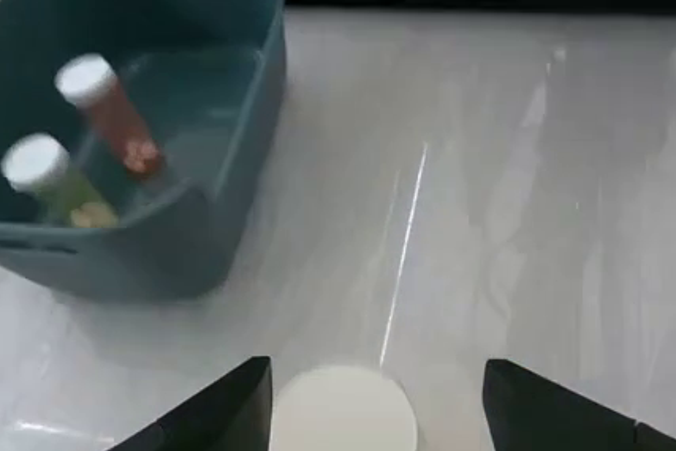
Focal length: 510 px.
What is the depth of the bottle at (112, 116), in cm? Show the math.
Physical size ≈ 2.2 cm
Endpoints: (97, 130), (130, 101)
Size in pixels = √((130 - 97)² + (130 - 101)²) = 44 px
Distance from the camera = focal length × physical size / size in pixels = 510 × 2.2 / 44 = 25.5 cm
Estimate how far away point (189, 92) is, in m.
0.32
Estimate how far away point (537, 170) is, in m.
0.26
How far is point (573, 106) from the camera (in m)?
0.27
